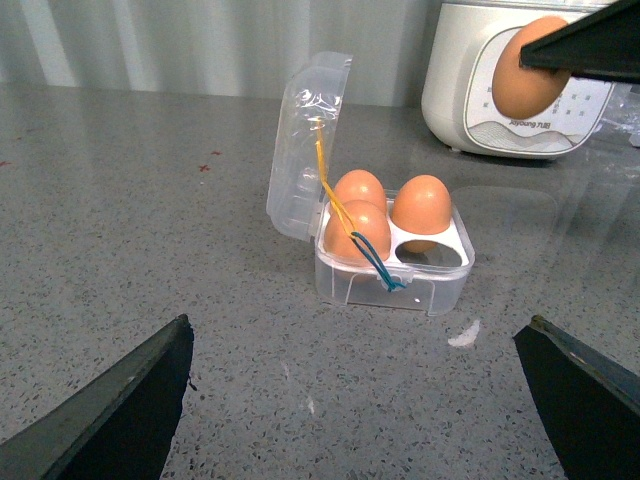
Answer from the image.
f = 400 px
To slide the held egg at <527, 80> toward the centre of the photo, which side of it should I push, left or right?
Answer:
right
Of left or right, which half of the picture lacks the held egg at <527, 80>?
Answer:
left
